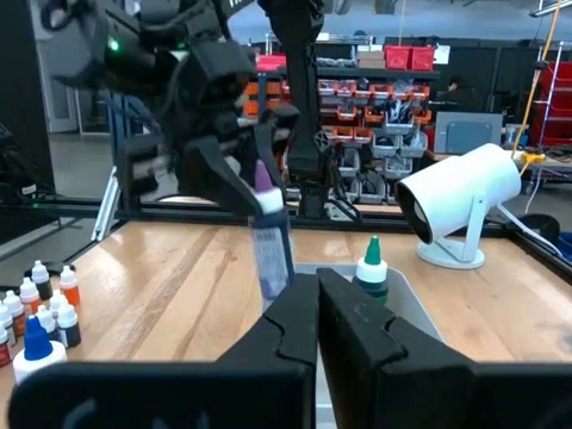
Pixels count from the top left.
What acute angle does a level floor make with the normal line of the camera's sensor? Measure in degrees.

19 deg

